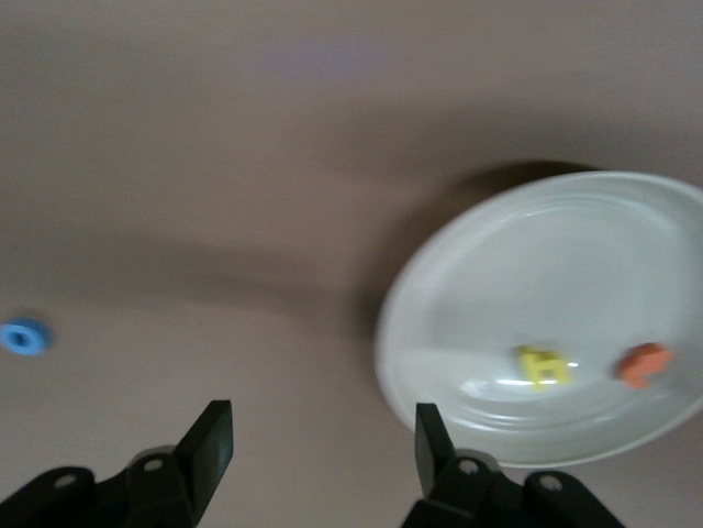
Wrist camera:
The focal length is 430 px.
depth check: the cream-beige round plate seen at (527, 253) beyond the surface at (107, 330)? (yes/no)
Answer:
no
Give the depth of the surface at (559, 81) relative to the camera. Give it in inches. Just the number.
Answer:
7.5
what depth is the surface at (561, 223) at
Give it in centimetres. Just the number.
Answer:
21.7
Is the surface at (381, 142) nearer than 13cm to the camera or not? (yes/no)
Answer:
no
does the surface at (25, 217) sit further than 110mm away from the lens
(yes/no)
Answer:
yes
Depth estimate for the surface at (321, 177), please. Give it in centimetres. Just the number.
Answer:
21.6
